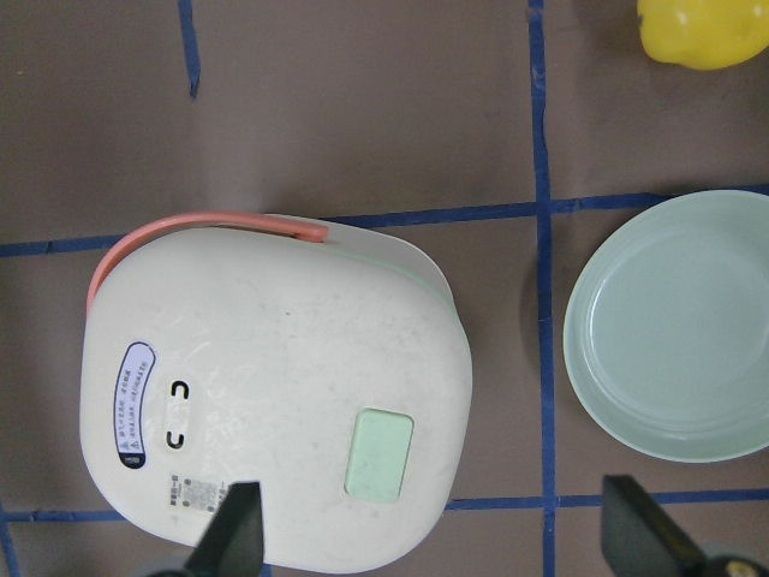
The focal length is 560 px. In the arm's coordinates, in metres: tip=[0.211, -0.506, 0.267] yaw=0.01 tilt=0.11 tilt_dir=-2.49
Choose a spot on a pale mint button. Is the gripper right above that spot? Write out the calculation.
Pale mint button: at (382, 432)
Spot straight below the gripper: (432, 390)
Gap right in the image ~ -0.022 m
Gap up in the image ~ -0.019 m
Image right, in the arm's axes = (cos(yaw), sin(yaw)) = (cos(0.01), sin(0.01)) = (1.000, 0.010)
Image up, in the arm's axes = (-sin(yaw), cos(yaw)) = (-0.010, 1.000)
Move = gap right * image right + gap up * image up = -0.022 * (1.000, 0.010) + (-0.019) * (-0.010, 1.000) = (-0.022, -0.019) m
New position = tip + move = (0.211, -0.506) + (-0.022, -0.019) = (0.189, -0.525) m
Distance to move = sqrt((-0.022)**2 + (-0.019)**2) = 0.029 m
Lined up (within 0.02 m)? 0.029 >= 0.02, so no
